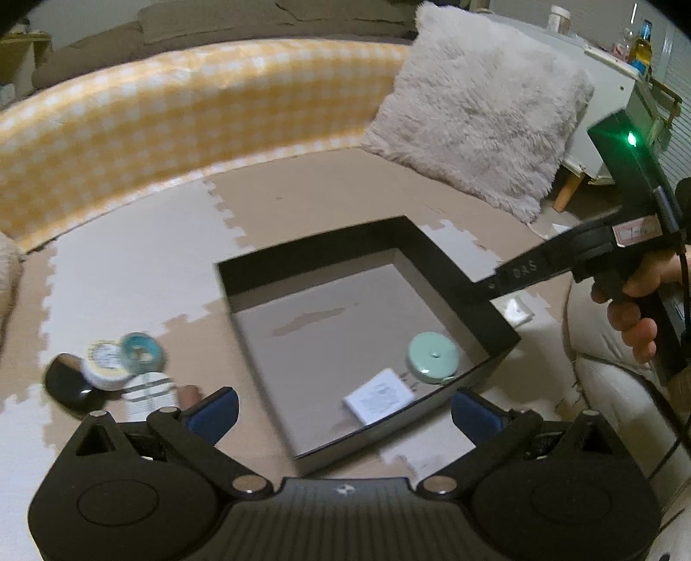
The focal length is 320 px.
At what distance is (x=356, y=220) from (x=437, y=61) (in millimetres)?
355

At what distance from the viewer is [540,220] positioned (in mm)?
524

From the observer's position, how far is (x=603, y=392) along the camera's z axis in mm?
251

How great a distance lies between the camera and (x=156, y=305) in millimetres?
309

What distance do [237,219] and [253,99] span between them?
20.7 centimetres

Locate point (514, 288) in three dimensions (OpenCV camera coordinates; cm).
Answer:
(11.9, -1.9, 20.4)

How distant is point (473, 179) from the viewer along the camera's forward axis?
0.50m

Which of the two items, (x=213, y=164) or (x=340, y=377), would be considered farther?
(x=213, y=164)

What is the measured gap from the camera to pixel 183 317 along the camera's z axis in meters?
0.30

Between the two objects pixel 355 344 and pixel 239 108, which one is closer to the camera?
pixel 355 344

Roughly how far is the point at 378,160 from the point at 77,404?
0.61m

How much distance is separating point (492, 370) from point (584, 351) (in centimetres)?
14.2

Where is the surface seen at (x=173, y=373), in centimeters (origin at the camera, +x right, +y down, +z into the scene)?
(-15.7, 5.5, 26.3)

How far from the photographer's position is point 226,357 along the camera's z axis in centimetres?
28.1

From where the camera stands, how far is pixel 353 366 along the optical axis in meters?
0.29

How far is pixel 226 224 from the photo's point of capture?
404mm

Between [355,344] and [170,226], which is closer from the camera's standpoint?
[355,344]
